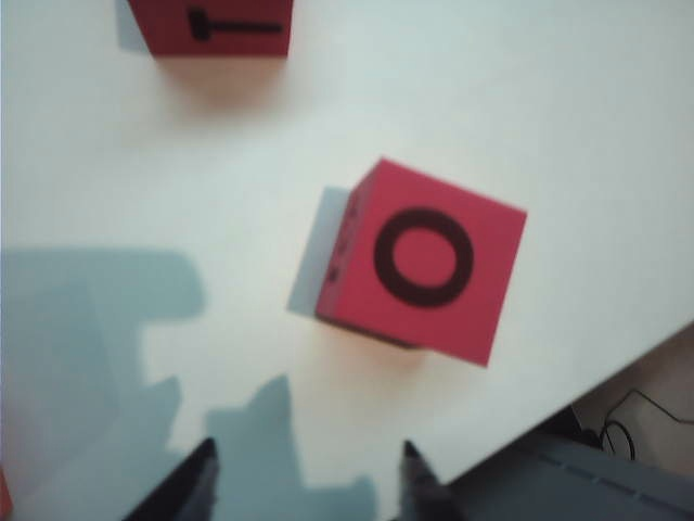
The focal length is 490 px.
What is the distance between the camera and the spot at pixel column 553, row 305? Estimated at 209 millimetres.
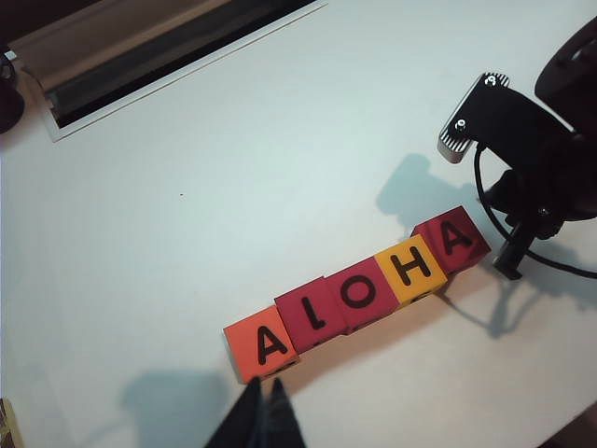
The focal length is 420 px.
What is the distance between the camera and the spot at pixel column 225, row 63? Estimated at 553 millimetres.
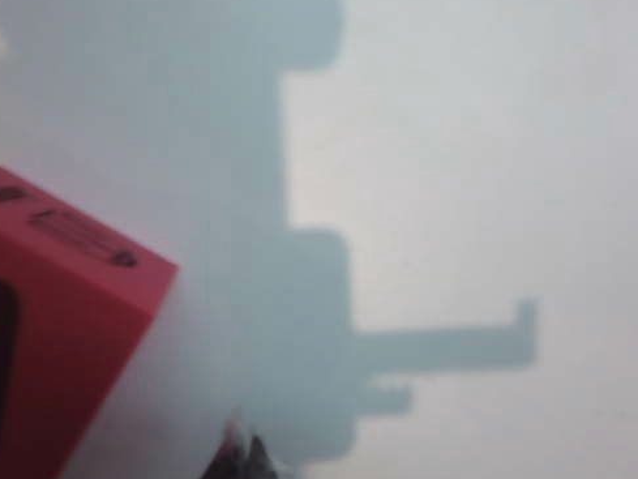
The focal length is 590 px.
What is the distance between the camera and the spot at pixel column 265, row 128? Estimated at 155 millimetres.
